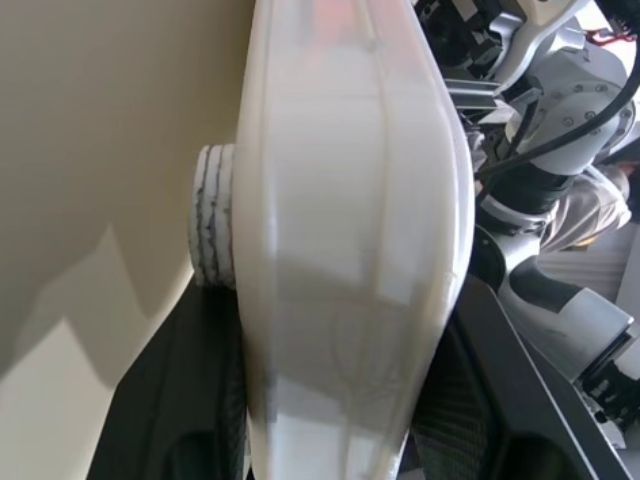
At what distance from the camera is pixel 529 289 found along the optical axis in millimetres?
388

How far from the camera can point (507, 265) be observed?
392 mm

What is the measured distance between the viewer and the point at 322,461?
8.2 centimetres

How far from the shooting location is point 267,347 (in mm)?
64

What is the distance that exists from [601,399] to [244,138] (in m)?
0.367

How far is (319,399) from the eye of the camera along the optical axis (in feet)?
0.230

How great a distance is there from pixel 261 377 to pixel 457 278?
27 mm

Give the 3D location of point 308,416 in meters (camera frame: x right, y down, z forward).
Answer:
(-0.002, 0.024, 0.073)

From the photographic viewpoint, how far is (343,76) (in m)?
0.063

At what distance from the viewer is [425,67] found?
0.066 metres

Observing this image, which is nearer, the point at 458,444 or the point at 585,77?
the point at 458,444

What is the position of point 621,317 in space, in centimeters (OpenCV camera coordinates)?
(20.2, 5.2, 37.3)

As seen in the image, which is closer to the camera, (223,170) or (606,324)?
(223,170)

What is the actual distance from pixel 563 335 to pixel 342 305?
352 mm

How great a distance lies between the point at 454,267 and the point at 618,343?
35.2 cm

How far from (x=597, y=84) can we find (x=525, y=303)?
0.155m

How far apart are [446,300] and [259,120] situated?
0.096 feet

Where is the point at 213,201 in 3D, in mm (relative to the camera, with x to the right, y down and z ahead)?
(-13, -5, 67)

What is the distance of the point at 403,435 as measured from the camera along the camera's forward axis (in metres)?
0.079

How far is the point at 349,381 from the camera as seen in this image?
0.068m
